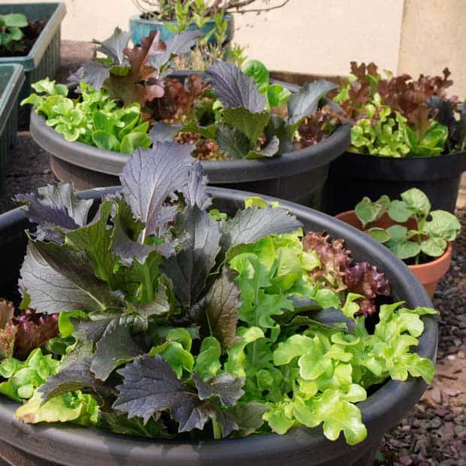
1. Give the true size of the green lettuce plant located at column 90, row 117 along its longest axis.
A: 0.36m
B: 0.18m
B
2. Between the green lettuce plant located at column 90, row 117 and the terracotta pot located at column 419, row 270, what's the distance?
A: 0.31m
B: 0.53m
B
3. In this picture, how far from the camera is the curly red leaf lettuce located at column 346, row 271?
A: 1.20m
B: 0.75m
A
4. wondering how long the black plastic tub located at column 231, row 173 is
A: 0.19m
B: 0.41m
B
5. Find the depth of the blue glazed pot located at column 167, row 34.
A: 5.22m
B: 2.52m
B
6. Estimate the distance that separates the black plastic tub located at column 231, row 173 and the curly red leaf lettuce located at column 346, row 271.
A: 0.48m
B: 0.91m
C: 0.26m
C
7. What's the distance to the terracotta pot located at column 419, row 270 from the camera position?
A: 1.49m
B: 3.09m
A
